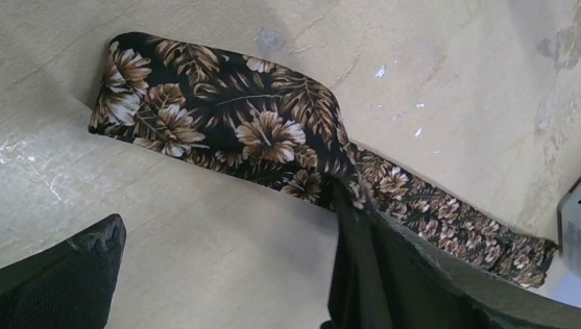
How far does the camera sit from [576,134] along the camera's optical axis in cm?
50.8

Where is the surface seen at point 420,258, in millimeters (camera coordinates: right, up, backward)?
(30, -22, -106)

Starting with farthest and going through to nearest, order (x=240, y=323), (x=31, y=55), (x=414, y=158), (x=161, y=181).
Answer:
(x=414, y=158)
(x=240, y=323)
(x=161, y=181)
(x=31, y=55)

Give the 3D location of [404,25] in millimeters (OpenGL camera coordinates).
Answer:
(65, 80, -256)

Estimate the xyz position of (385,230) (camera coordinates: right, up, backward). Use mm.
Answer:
(28, -20, -137)

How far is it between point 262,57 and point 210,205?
0.080 m

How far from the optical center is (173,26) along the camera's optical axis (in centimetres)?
17.5

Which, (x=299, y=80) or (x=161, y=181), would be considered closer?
(x=299, y=80)

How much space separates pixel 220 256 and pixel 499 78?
0.824 ft

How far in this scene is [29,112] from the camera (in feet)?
0.517

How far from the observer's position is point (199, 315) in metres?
0.265

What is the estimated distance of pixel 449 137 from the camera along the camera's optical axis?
344 mm

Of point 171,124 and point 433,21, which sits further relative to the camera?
point 433,21

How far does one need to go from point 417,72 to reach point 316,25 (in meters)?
0.094

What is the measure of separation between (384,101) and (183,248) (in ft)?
0.483

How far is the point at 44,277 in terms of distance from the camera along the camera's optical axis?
9.3 cm

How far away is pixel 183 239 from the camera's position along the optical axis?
23.1 centimetres

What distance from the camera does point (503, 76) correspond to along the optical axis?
13.85 inches

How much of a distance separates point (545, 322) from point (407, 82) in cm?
23.3

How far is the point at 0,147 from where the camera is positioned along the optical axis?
0.516ft

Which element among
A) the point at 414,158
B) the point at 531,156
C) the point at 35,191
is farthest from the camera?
the point at 531,156

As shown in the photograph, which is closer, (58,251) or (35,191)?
(58,251)
